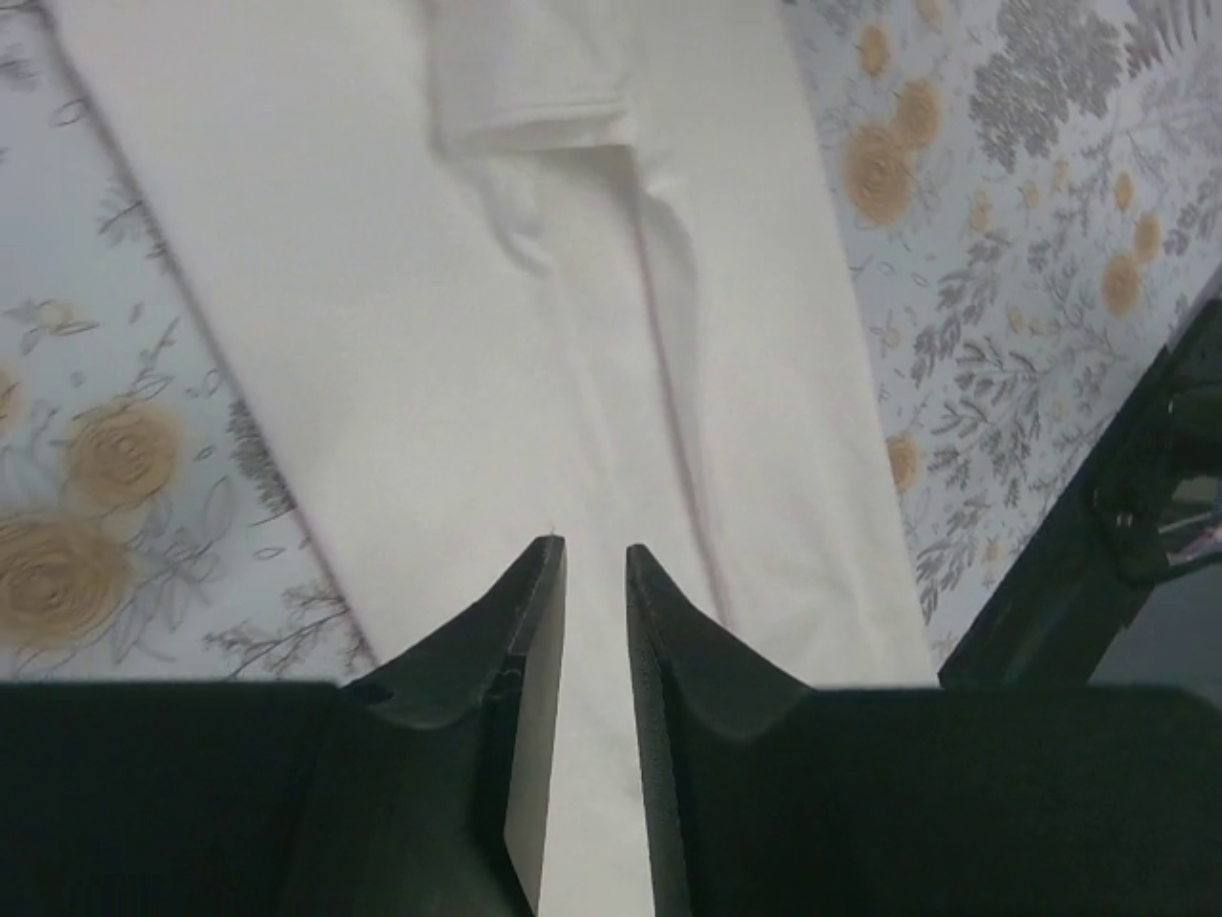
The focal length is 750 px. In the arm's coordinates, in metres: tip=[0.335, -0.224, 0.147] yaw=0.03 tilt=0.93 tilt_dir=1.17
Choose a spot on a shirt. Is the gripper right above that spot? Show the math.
Shirt: pixel (478, 344)
Spot straight below the gripper: (411, 494)
Offset right in the picture ≈ 0.025 m
Offset up in the picture ≈ 0.053 m
Picture right, in the arm's axes = (cos(yaw), sin(yaw)) = (cos(0.03), sin(0.03)) = (1.000, 0.030)
Picture up, in the arm's axes = (-sin(yaw), cos(yaw)) = (-0.030, 1.000)
Move = offset right × picture right + offset up × picture up = 0.025 × (1.000, 0.030) + 0.053 × (-0.030, 1.000) = (0.023, 0.054) m
Goal = tip + move = (0.335, -0.224) + (0.023, 0.054) = (0.358, -0.170) m
Distance to move = √(0.023² + 0.054²) = 0.059 m
Lined up (within 0.02 m)? 0.059 ≥ 0.02, so no
